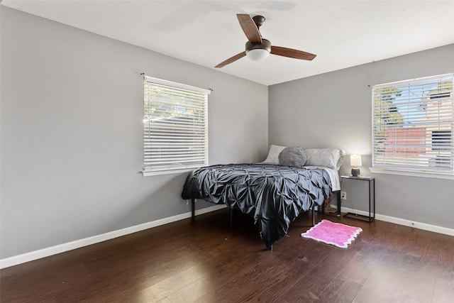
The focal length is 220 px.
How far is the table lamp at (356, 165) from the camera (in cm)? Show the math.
Opposite edges: (355, 154), (355, 176)
Physical span ~ 35.5 cm
Span in the image = 176 - 154 = 22 px
Depth = focal length * physical span / span in the image = 220 * 35.5 / 22 = 355.0 cm
